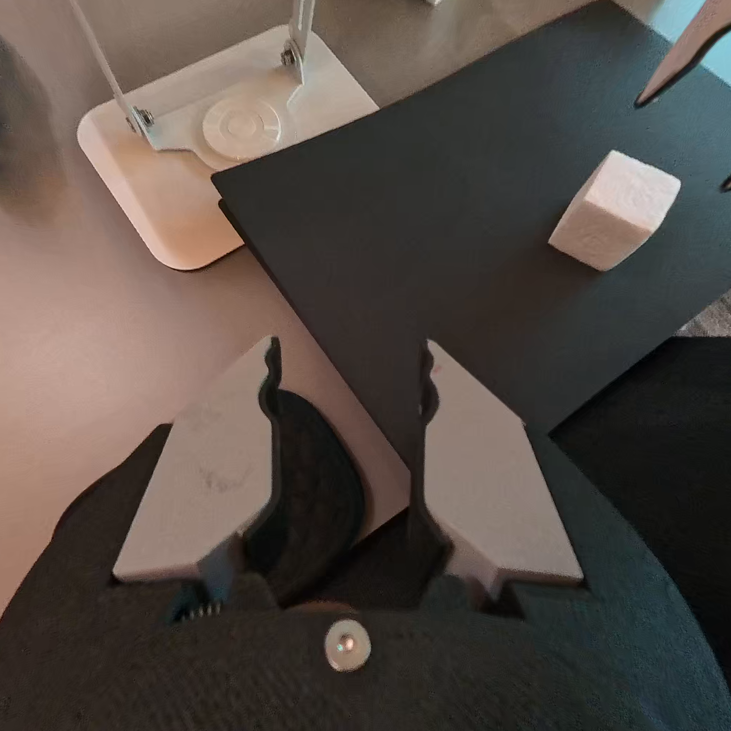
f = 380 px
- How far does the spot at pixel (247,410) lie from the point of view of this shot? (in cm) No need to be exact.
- about 9 centimetres
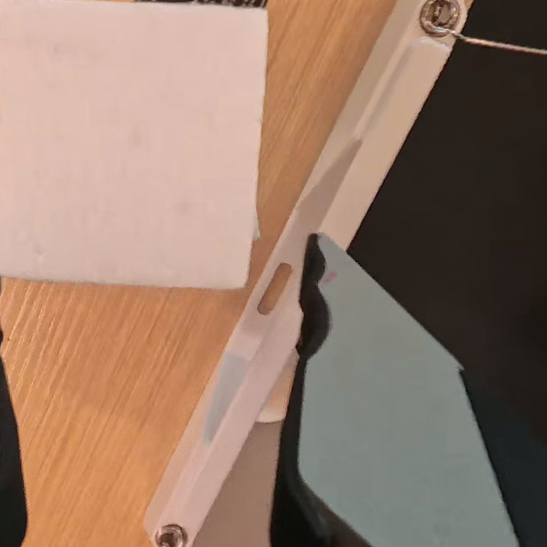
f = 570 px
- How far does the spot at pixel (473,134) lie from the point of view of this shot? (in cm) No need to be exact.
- about 37 centimetres
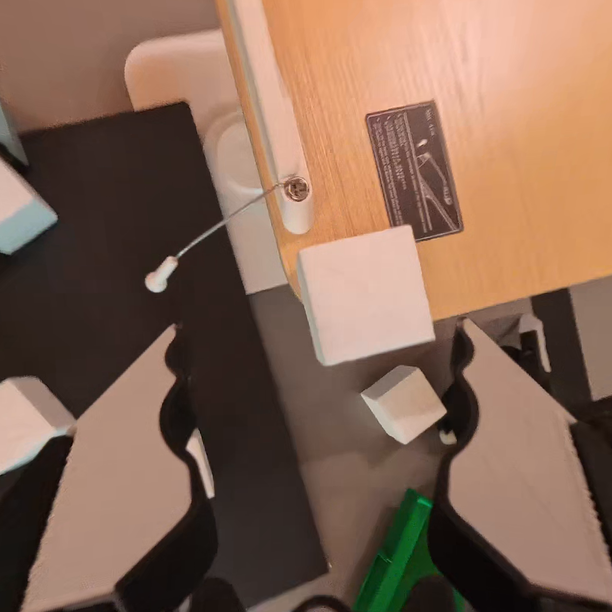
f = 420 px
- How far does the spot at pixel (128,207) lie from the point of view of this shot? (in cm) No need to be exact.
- about 37 centimetres
